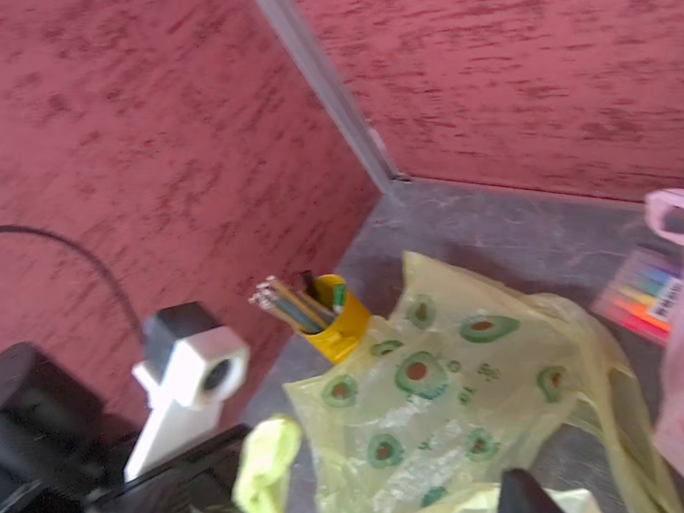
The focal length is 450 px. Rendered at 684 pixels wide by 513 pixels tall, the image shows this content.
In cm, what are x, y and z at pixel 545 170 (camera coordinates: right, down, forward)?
(29.9, -11.9, 66.4)

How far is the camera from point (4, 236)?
536 mm

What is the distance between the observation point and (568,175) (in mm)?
644

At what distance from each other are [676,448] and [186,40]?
69.7 cm

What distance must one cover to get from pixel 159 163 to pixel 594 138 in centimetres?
58.0

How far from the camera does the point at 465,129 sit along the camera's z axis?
27.34 inches

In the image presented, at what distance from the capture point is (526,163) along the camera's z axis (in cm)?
67.8

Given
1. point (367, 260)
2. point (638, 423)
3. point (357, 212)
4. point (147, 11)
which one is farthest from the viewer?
point (357, 212)

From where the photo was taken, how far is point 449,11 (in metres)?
0.54

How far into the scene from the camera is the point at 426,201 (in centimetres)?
80.9

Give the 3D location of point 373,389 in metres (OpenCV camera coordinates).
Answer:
(0.041, 0.157, 0.583)

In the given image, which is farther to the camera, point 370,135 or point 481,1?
point 370,135

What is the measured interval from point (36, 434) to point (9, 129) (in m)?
0.42

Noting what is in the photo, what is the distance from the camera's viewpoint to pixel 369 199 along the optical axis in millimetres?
928

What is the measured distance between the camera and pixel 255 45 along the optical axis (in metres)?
0.70

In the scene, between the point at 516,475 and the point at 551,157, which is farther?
the point at 551,157

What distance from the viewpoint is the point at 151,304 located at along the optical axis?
0.67m

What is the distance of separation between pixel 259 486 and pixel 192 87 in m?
0.57

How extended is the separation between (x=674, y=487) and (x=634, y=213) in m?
0.31

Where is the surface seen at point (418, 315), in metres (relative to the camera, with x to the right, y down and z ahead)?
(0.099, 0.070, 0.592)

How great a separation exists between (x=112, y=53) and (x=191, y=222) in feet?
0.78

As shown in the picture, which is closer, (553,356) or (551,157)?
(553,356)

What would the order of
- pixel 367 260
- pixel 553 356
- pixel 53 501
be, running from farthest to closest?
pixel 367 260, pixel 553 356, pixel 53 501
